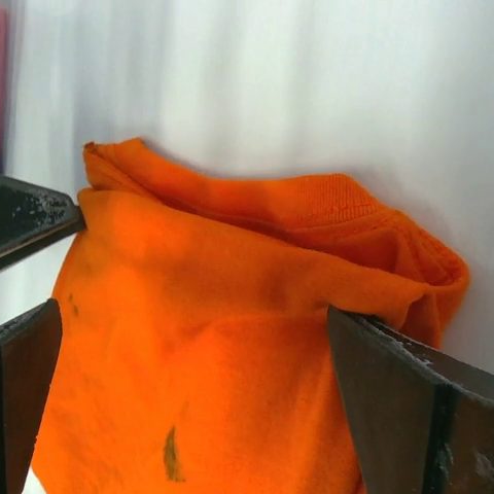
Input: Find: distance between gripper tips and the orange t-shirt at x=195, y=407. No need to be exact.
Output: approx. 5 cm
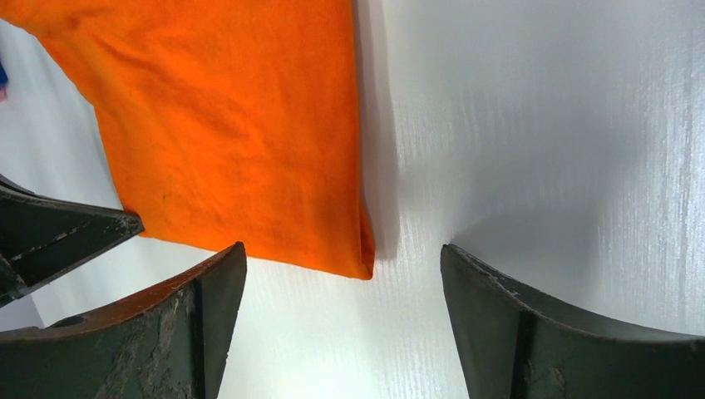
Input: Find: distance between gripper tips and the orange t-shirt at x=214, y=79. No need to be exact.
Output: approx. 11 cm
